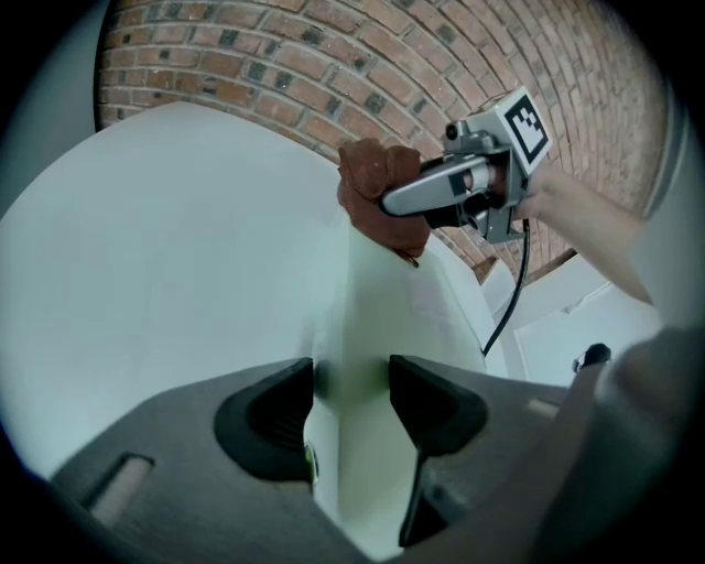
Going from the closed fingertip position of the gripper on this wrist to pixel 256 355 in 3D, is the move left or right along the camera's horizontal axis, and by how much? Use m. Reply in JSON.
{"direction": "left", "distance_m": 0.080}

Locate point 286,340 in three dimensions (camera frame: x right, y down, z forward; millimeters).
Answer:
(-53, 52, 129)

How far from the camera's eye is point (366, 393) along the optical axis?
0.083 meters

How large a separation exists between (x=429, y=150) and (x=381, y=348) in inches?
18.77

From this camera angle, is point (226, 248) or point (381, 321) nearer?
point (381, 321)

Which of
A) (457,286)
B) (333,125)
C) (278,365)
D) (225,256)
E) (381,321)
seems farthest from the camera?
(457,286)

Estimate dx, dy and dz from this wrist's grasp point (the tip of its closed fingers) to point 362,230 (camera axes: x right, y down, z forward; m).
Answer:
(0.003, -0.097, 0.040)

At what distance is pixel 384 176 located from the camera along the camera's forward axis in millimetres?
136

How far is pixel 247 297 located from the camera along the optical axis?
0.126 m

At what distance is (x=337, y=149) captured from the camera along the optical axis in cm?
34.8

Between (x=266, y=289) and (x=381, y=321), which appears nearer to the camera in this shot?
(x=381, y=321)

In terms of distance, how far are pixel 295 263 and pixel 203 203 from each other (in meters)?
0.123

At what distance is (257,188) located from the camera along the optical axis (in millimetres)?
188

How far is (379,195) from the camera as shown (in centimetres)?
13.9

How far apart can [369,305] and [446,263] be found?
48.8 centimetres

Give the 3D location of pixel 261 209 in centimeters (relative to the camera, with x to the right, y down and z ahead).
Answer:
(-10.7, -8.2, 17.8)

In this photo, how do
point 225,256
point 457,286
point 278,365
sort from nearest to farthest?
1. point 278,365
2. point 225,256
3. point 457,286

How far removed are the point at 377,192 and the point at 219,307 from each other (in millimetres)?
163

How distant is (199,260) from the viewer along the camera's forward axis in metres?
0.113

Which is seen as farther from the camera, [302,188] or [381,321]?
[302,188]

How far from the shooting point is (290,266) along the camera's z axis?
0.166 metres

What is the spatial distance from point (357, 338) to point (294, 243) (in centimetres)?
13.4

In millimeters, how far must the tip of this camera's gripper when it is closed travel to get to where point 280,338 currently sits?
69

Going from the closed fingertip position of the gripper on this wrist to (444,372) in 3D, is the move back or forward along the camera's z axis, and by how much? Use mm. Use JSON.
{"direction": "back", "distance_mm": 49}

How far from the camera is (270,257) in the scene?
158 mm

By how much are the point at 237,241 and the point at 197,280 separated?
0.176 feet

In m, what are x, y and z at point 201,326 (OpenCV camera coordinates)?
(-0.109, 0.035, 0.094)
